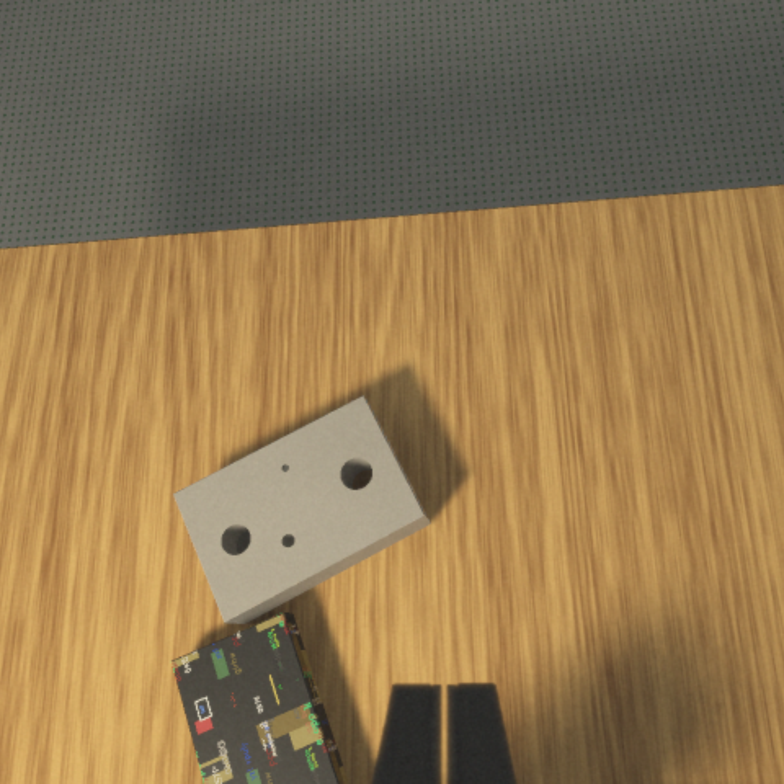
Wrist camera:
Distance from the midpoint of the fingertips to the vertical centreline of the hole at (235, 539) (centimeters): 15
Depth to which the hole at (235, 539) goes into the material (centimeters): 2
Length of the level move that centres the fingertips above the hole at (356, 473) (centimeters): 12
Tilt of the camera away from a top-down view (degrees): 20
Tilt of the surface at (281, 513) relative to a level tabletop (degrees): 0
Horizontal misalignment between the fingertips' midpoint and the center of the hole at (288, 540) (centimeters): 13
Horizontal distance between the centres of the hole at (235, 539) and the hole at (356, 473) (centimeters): 7
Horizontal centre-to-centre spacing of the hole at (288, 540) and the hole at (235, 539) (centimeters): 3
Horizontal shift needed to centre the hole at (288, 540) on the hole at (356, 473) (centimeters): 5
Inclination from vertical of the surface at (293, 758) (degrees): 90
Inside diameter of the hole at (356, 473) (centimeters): 2
